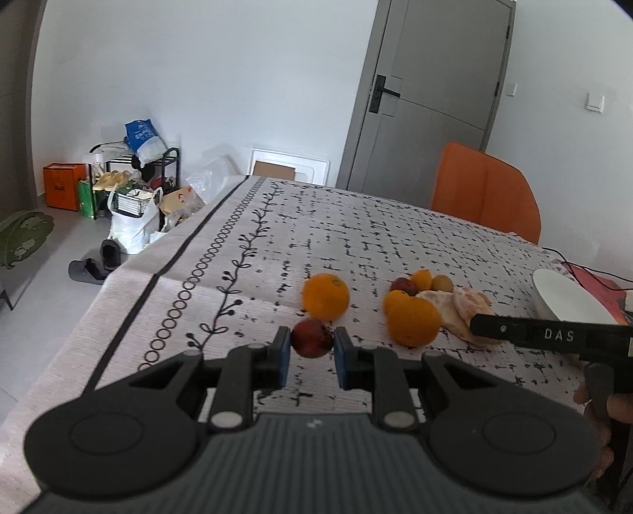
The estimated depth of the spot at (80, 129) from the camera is 4.8 ft.
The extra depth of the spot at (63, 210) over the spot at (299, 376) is 4.7 ft.
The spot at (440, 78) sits 4.5 ft from the camera.
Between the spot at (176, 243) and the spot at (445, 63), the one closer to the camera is the spot at (176, 243).
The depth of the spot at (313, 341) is 0.4 ft.
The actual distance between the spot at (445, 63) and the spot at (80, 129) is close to 8.2 ft.
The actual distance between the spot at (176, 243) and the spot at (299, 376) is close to 0.6 ft.
